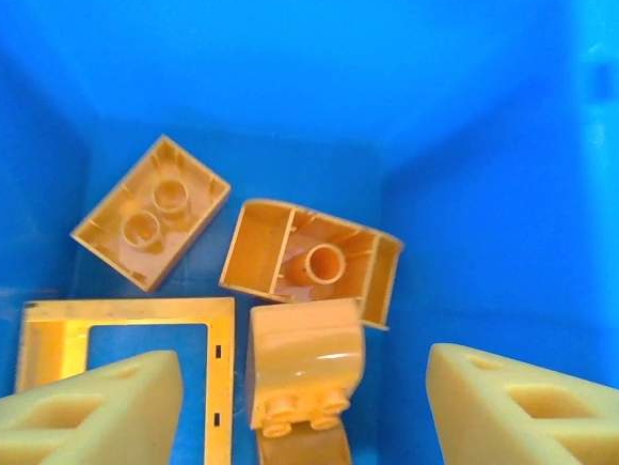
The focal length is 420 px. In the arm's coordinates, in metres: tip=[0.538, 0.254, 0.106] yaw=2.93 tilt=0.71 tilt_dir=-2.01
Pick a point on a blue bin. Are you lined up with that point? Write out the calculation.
Blue bin: pixel (441, 101)
Going straight down, the gripper lands at: (283, 354)
Gap right in the image ≈ 0.053 m
Gap up in the image ≈ 0.082 m
Image right, in the arm's axes = (cos(yaw), sin(yaw)) = (cos(2.93), sin(2.93)) = (-0.978, 0.210)
Image up, in the arm's axes = (-sin(yaw), cos(yaw)) = (-0.210, -0.978)
Move = gap right × image right + gap up × image up = 0.053 × (-0.978, 0.210) + 0.082 × (-0.210, -0.978) = (-0.069, -0.069) m
Target = tip + move = (0.538, 0.254) + (-0.069, -0.069) = (0.469, 0.185) m
Distance to move = √((-0.069)² + (-0.069)²) = 0.098 m
Lined up (within 0.02 m)? 0.098 ≥ 0.02, so no
